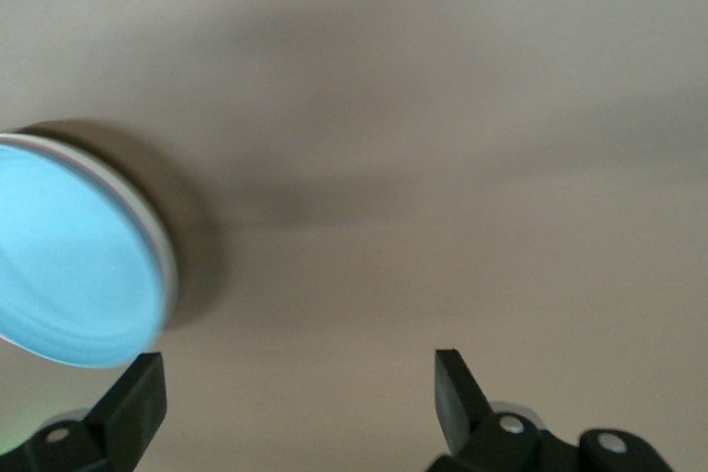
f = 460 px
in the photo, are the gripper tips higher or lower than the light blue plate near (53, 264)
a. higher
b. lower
b.

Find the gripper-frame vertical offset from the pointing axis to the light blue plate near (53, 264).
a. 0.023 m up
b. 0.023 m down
b.

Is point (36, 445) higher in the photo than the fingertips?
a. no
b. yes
a.

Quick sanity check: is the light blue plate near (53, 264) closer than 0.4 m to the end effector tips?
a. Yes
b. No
a.

